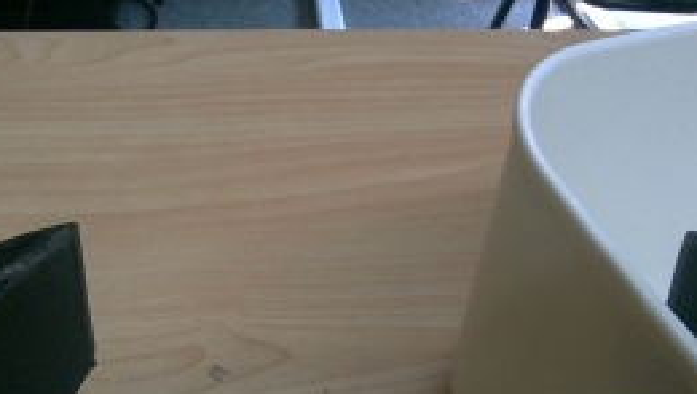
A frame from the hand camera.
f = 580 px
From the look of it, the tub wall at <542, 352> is 4.0 inches from the camera.
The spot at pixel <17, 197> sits 8.3 inches from the camera.
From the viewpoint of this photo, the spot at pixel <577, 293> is 3.6 inches away.
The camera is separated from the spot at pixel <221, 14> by 62.1 inches.
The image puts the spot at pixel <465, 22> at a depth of 64.3 inches.
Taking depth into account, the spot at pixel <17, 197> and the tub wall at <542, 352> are 7.6 inches apart.
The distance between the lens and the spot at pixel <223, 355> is 6.7 inches.
